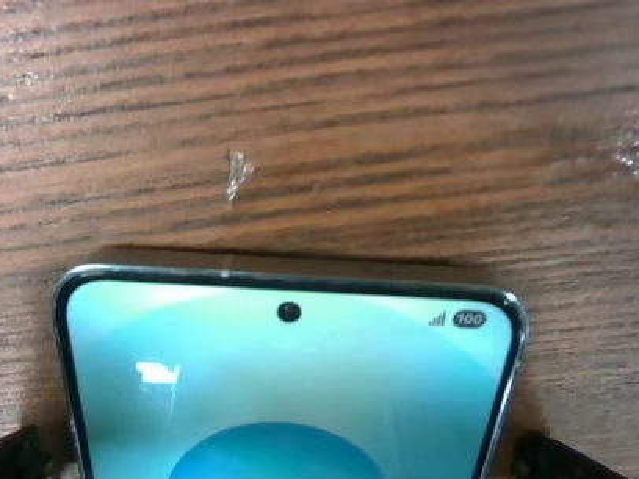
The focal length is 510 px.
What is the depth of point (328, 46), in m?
0.066
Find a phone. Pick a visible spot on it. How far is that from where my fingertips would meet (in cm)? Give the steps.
Where the fingertips would meet: pixel (285, 463), depth ≈ 9.5 cm
Phone: pixel (287, 382), depth ≈ 8.1 cm
Forward = object depth − fingertip depth = 8.1 − 9.5 = -1.4 cm
Right of the fingertips ≈ 0.0 cm
Down from the fingertips ≈ -1.8 cm
Distance = √(forward² + right² + down²) = √((-1.4)² + 0.0² + (-1.8)²) = 2.3 cm
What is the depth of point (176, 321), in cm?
7.7
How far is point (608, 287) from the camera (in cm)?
8.1
